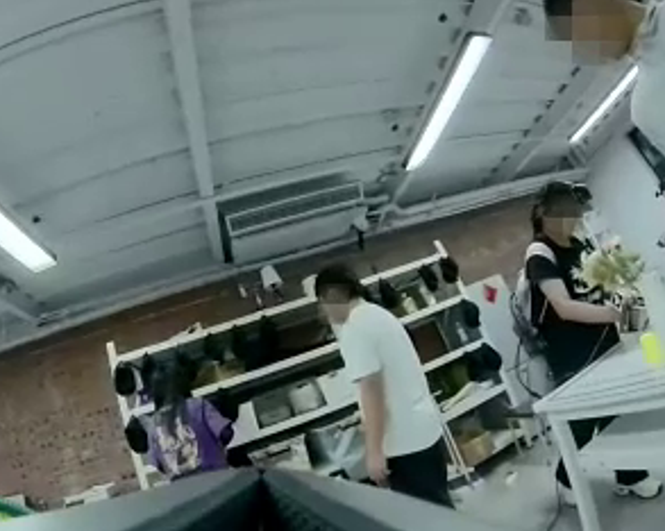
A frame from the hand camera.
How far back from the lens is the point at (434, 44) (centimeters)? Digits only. 231
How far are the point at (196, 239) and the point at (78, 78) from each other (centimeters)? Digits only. 196
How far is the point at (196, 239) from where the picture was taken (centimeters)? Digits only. 319
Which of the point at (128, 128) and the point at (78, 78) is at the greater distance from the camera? point at (128, 128)
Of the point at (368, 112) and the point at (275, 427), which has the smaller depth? point at (275, 427)
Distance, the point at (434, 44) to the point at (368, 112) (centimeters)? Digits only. 72
